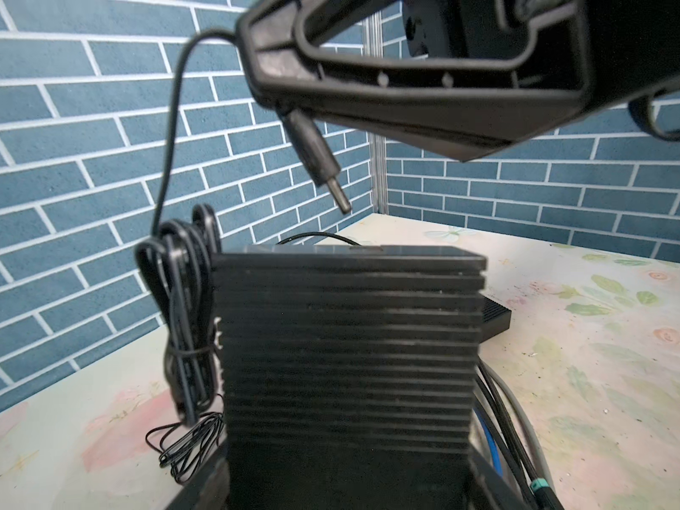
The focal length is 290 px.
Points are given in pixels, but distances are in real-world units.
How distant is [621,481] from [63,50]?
716mm

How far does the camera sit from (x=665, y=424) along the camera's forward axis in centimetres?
24.8

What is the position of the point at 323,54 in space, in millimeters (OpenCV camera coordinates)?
(-4, -44, 71)

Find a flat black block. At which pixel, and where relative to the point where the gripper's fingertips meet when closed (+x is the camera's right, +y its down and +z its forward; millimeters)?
[496,318], offset (199, 18, 267)

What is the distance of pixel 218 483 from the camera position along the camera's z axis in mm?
75

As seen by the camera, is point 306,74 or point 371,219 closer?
point 306,74

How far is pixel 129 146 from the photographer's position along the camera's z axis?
0.438 metres

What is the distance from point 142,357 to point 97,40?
0.404 metres

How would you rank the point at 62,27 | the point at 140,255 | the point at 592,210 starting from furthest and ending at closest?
the point at 592,210
the point at 62,27
the point at 140,255

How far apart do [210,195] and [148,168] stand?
10.1 cm

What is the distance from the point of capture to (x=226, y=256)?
0.222 ft

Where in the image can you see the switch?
(349, 353)

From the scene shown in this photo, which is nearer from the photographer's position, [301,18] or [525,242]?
[301,18]

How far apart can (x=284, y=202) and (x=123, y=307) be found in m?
0.354

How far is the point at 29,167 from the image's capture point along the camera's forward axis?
0.370 metres

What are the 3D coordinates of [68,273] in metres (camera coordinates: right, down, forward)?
(-0.391, 0.025, 0.413)

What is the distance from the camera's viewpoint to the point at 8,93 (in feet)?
1.148

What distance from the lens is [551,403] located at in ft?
0.913

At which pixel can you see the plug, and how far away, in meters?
(315, 152), 0.078 meters

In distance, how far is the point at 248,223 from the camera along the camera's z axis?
23.72 inches
